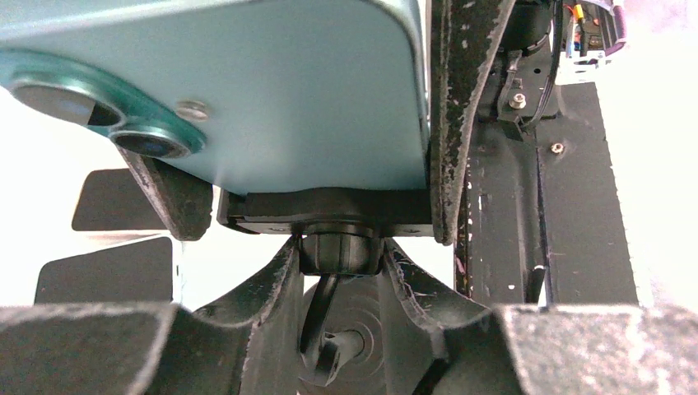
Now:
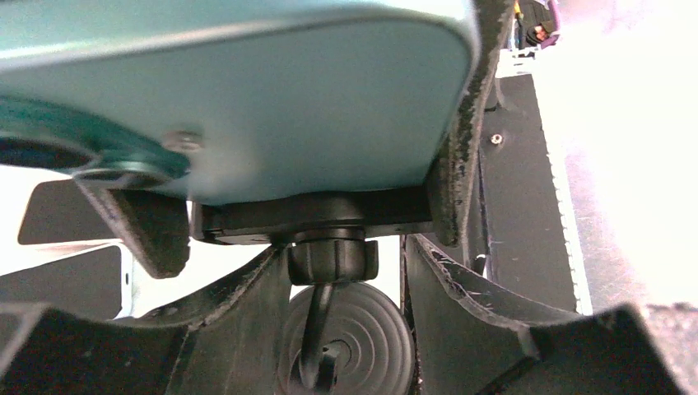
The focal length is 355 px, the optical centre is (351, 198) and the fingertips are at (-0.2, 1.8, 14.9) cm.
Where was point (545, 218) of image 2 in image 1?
[608, 232]
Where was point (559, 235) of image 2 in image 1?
[623, 250]
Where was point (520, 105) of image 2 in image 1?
[583, 114]
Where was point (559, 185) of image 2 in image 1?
[622, 198]
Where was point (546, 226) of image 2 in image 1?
[609, 240]
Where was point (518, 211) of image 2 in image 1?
[580, 224]
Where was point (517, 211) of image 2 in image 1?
[578, 224]
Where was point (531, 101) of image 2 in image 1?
[594, 110]
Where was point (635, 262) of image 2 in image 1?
out of view
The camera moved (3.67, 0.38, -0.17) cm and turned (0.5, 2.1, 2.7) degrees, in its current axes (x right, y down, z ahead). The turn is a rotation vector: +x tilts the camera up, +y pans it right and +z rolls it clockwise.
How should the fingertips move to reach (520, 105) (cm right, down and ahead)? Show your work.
Match in image 1: (583, 114)
Lens distortion: small
With the camera's turn undone = (583, 114) rotated by (-0.5, -2.1, -2.7) degrees = (560, 109)
Disparity in x = 560 - 520 = 40 px
Pixels from centre = 560 - 351 = 209 px
Depth = (focal length · move right - pixels from centre · move ahead) / disparity = (355 · 3.67 - 209 · (-0.17)) / 40 = (1302.85 - (-35.53)) / 40 = 1338.38 / 40 = 33.5 cm
Right of the camera ≈ 16.1 cm
Down from the camera ≈ -8.8 cm
From the fingertips = (right, down, depth) - fingertips = (16.1, -8.8, 33.5) - (-0.2, 1.8, 14.9) = (16.3, -10.6, 18.6) cm
Between the fingers? no
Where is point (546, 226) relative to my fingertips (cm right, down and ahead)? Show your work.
Match in image 1: (609, 240)
Lens distortion: small
With the camera's turn undone = (609, 240) rotated by (-0.5, -2.1, -2.7) degrees = (592, 230)
Disparity in x = 592 - 546 = 46 px
Pixels from centre = 592 - 351 = 241 px
Depth = (focal length · move right - pixels from centre · move ahead) / disparity = (355 · 3.67 - 241 · (-0.17)) / 46 = (1302.85 - (-40.97)) / 46 = 1343.82 / 46 = 29.2 cm
Right of the camera ≈ 16.3 cm
Down from the camera ≈ 2.3 cm
From the fingertips = (right, down, depth) - fingertips = (16.3, 2.3, 29.2) - (-0.2, 1.8, 14.9) = (16.5, 0.5, 14.3) cm
Between the fingers? no
